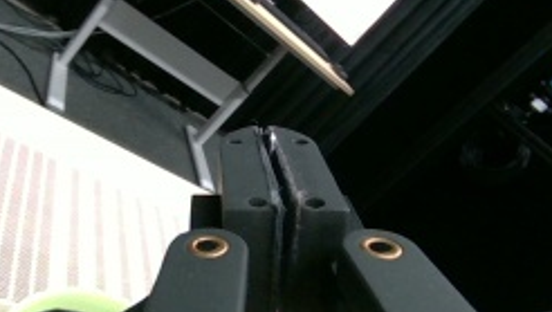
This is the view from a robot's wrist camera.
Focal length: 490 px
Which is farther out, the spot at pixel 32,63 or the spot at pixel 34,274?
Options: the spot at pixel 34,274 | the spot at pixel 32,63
the spot at pixel 32,63
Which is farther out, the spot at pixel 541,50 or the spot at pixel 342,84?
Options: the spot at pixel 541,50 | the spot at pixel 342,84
the spot at pixel 342,84
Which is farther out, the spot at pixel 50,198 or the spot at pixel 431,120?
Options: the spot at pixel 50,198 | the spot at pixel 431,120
the spot at pixel 431,120
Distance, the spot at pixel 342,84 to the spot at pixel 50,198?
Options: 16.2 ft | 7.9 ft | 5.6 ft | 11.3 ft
5.6 ft
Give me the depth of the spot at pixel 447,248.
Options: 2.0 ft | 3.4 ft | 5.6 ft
5.6 ft
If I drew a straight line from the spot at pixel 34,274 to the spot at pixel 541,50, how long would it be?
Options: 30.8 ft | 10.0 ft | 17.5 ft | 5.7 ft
5.7 ft
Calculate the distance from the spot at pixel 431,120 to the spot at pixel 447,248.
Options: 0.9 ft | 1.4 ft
1.4 ft
